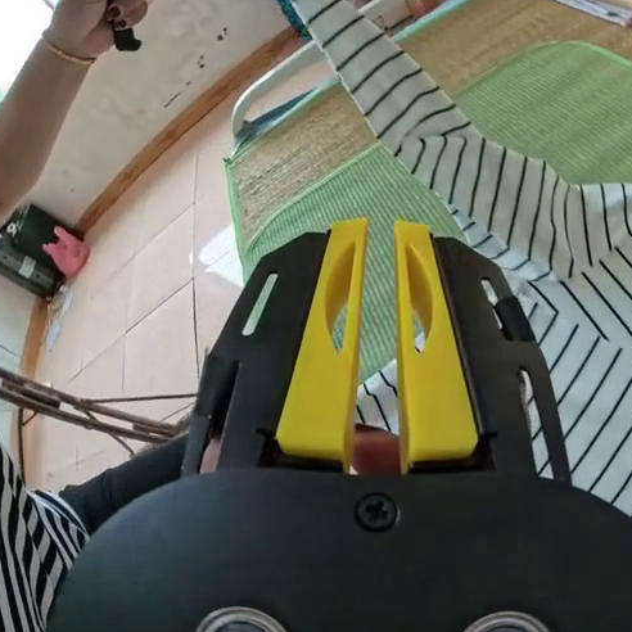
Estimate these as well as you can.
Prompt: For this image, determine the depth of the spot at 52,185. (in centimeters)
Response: approximately 289.5 cm

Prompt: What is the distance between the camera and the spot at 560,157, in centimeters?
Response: approximately 34.9 cm

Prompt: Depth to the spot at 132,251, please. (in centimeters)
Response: approximately 234.2 cm

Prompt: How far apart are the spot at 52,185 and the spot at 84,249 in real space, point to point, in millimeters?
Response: approximately 759 mm

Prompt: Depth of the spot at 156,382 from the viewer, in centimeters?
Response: approximately 163.4 cm

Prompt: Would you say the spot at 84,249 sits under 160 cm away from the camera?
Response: no

